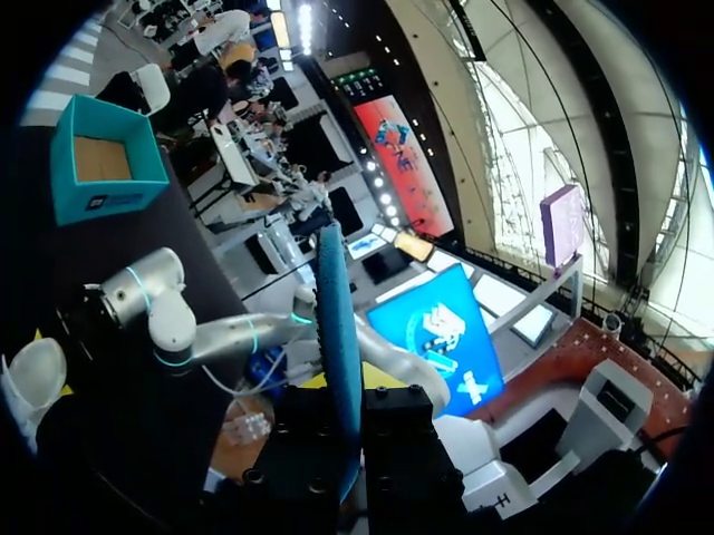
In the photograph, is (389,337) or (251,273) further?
(251,273)

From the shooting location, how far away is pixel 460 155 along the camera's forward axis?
15.601 ft

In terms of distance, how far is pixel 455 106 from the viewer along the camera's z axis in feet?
13.673

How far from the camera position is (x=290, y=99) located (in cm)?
531.7

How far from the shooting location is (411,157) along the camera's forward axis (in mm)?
5747

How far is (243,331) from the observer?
18.91 inches

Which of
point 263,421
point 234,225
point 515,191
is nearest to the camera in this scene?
point 263,421

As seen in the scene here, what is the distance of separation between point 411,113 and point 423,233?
335.1 centimetres

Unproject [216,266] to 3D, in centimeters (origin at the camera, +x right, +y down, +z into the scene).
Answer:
(-57.7, -2.7, 87.0)

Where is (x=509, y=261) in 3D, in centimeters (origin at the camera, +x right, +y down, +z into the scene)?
(359.2, -27.7, 464.7)

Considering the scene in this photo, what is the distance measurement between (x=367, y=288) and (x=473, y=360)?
413.5 cm

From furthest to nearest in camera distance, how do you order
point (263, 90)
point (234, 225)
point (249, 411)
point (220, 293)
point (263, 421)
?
point (263, 90)
point (234, 225)
point (249, 411)
point (263, 421)
point (220, 293)

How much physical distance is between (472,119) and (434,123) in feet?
3.227

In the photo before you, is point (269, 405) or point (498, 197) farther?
point (498, 197)

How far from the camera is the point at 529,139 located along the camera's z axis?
3568mm

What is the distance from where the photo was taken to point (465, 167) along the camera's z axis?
484.3cm

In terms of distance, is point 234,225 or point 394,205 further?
point 394,205

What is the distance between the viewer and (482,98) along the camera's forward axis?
3.933m

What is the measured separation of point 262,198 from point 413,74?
490.3cm

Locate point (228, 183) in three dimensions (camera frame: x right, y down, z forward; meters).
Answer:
(-1.182, -0.840, 1.863)

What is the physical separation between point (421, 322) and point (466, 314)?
29.8cm

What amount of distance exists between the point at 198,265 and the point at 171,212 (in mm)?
237

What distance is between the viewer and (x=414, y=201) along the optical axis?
607.5 centimetres
